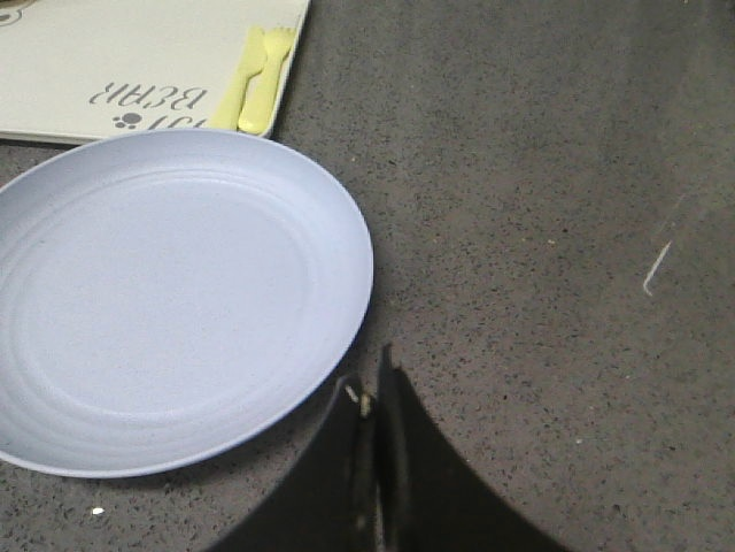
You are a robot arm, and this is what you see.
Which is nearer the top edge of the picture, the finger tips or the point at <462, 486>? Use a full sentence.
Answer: The finger tips are nearer the top of the picture than the point at <462, 486>.
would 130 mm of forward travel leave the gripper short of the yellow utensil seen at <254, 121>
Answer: Yes
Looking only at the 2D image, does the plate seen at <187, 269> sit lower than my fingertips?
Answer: No.
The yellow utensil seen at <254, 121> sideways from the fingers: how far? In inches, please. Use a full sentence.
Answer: The left-right offset of the yellow utensil seen at <254, 121> with respect to the end effector is 3 in to the left.
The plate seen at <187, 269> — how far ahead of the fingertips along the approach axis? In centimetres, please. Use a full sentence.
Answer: Along the tool axis, the plate seen at <187, 269> sits beyond the tool tip by 21 cm.
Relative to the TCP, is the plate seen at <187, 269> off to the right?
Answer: No
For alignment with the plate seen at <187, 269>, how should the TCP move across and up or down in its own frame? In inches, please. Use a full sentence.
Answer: To line the gripper up with the plate seen at <187, 269> in its own frame, it should move 4 in to the left and 2 in down.
